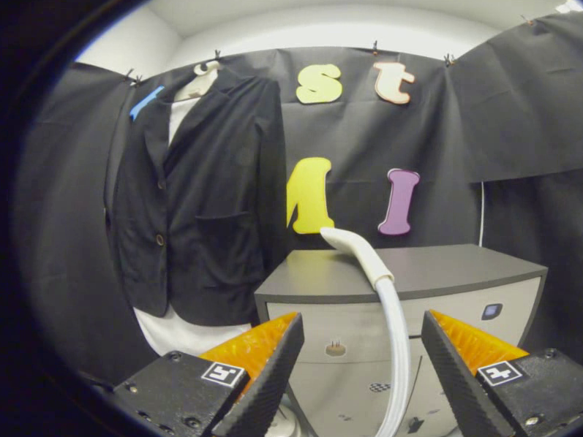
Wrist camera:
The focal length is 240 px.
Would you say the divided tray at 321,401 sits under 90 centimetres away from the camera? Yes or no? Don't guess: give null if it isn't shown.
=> null
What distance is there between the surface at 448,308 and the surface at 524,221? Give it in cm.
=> About 62.3 centimetres.
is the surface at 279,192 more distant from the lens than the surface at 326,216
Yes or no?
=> No.
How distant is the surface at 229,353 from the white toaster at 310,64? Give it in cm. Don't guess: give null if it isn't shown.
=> null
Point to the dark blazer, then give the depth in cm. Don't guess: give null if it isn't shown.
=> 198,196, 43.8 centimetres
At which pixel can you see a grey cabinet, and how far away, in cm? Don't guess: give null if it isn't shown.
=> 447,266, 36.0 centimetres
